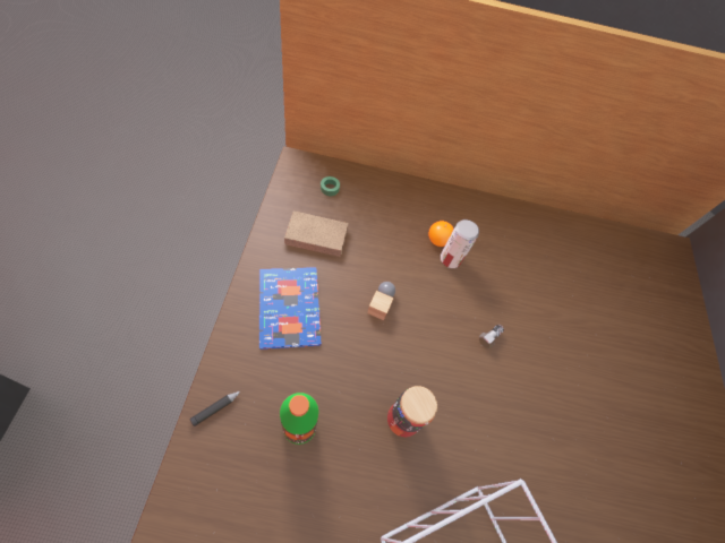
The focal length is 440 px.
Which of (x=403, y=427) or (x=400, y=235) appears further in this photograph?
(x=400, y=235)

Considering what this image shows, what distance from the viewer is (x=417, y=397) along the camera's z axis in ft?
2.52

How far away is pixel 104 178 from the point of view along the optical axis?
2126mm

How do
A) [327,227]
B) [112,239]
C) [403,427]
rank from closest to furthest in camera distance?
1. [403,427]
2. [327,227]
3. [112,239]

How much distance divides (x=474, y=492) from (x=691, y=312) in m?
0.73

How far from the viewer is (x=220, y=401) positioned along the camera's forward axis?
0.84m

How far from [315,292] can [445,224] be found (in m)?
0.35

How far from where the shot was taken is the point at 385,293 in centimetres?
98.2

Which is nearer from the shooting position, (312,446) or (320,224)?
(312,446)

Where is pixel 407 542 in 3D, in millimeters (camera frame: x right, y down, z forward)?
(62, 375, 609)

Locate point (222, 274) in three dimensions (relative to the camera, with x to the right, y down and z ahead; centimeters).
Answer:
(-62.0, 1.3, 195.2)

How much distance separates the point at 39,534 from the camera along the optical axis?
1.42 m

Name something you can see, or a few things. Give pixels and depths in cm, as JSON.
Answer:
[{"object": "can", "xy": [459, 243], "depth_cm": 98.1}, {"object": "box", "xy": [316, 233], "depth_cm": 104.1}, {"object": "bottle", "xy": [299, 417], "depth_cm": 70.3}, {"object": "jar", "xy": [411, 411], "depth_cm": 75.6}]

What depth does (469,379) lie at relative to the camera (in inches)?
37.08

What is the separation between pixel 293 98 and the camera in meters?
1.13

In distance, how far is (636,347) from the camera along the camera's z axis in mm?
1028

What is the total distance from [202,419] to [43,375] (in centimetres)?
123.4

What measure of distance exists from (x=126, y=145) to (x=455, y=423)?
2.15 metres
